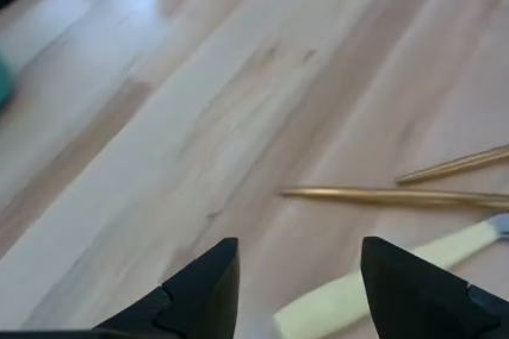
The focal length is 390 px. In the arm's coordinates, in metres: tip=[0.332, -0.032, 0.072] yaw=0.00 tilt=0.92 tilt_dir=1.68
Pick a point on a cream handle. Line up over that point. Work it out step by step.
Cream handle: at (331, 307)
Where the gripper would land: (314, 321)
Offset right in the picture ≈ 0.008 m
Offset up in the picture ≈ 0.006 m
Picture right, in the arm's axes = (cos(yaw), sin(yaw)) = (cos(0.00), sin(0.00)) = (1.000, 0.000)
Picture up, in the arm's axes = (-sin(yaw), cos(yaw)) = (0.000, 1.000)
Move = offset right * picture right + offset up * picture up = 0.008 * (1.000, 0.000) + 0.006 * (0.000, 1.000) = (0.008, 0.006) m
Target = tip + move = (0.332, -0.032) + (0.008, 0.006) = (0.340, -0.026) m
Length of the move = sqrt(0.008^2 + 0.006^2) = 0.010 m
Lined up to begin with (within 0.02 m)? 0.010 < 0.02, so yes
